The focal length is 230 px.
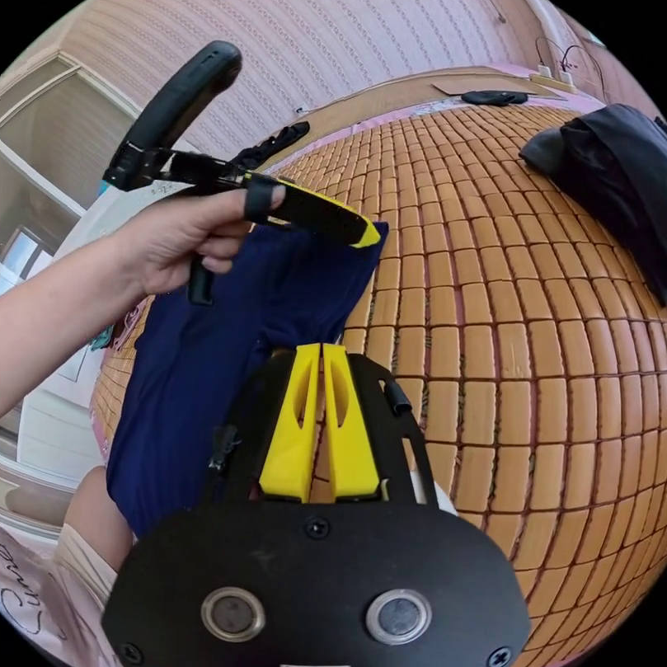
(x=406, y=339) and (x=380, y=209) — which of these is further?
(x=380, y=209)

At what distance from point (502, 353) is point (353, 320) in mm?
139

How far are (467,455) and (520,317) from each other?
11.7 centimetres

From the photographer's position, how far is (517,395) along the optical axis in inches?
5.31

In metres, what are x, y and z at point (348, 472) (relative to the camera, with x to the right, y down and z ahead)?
(0.005, 0.040, 0.060)

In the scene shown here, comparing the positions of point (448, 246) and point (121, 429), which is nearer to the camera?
point (448, 246)

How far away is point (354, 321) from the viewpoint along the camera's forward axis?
230mm

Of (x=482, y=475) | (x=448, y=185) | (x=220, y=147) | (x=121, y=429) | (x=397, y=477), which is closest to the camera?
(x=397, y=477)

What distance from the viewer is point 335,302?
24.6 cm

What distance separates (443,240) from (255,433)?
0.250 metres

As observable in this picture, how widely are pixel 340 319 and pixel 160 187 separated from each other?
6.077 ft

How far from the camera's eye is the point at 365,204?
1.028 ft

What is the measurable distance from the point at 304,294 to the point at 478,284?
7.40 inches

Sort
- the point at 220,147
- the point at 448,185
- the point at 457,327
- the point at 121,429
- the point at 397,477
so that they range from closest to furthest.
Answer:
the point at 397,477 → the point at 457,327 → the point at 448,185 → the point at 121,429 → the point at 220,147

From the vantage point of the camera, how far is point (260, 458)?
0.062 metres

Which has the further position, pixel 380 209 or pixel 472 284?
pixel 380 209

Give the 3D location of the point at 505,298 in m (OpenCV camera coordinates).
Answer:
(0.148, -0.031, 0.169)

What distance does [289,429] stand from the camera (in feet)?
0.237

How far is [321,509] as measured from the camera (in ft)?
0.149

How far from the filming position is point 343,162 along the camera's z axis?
430 millimetres

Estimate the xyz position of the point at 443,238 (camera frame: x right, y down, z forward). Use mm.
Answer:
(120, -102, 225)

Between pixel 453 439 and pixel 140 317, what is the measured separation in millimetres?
989

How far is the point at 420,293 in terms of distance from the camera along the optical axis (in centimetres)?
21.1
